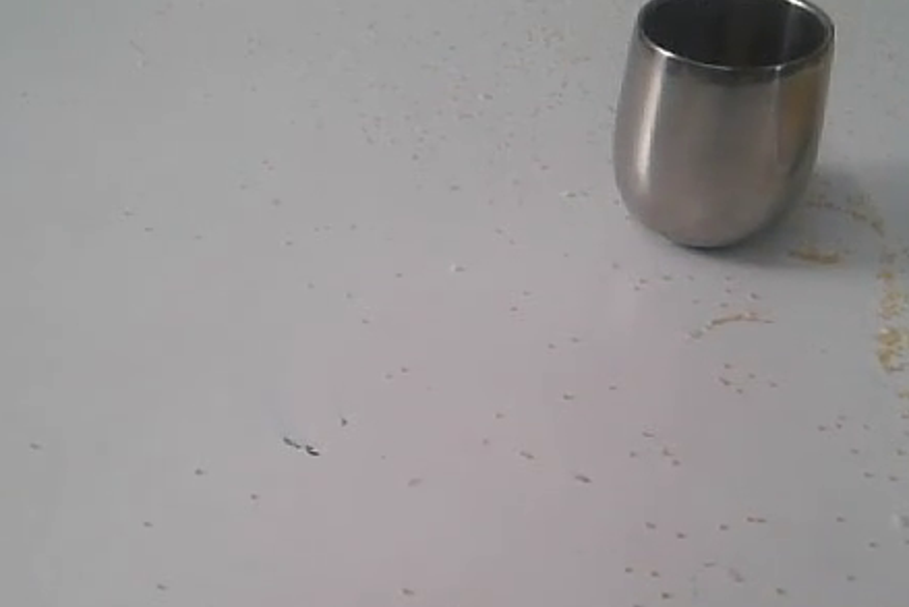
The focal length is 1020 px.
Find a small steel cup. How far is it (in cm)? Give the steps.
Position in the image: (723, 94)
Edge pixels: (620, 102), (819, 131)
Apparent size = √((819 − 620)² + (131 − 102)²) = 201 px
Physical size ≈ 6.9 cm
Distance = focal length × physical size ÷ apparent size = 1020 × 6.9 ÷ 201 = 35.0 cm
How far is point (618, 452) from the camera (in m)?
0.320
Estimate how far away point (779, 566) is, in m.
0.288
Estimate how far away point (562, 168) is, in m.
0.440
